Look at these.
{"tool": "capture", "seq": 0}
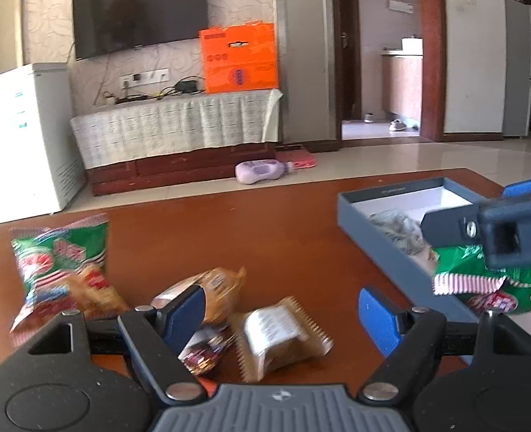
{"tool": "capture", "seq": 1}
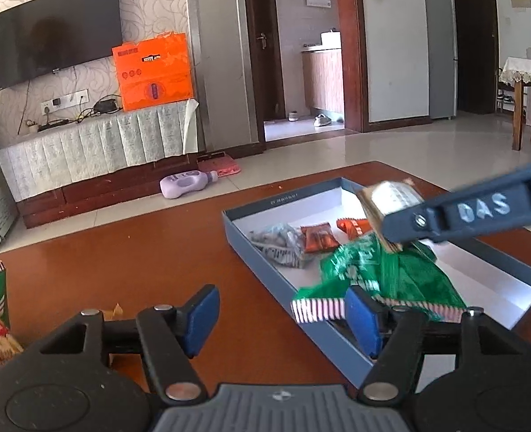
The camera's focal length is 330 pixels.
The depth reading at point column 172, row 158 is one hundred eighty-eight centimetres.
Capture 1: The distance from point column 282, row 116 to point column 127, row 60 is two hundred forty-five centimetres.
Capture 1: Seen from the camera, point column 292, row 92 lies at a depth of three hundred seventy-two centimetres.
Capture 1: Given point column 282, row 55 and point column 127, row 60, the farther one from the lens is point column 282, row 55.
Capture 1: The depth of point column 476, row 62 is three hundred forty-one centimetres.
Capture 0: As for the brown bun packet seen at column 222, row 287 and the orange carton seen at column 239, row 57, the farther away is the orange carton.
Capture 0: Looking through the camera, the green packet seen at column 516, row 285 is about eighteen centimetres away.
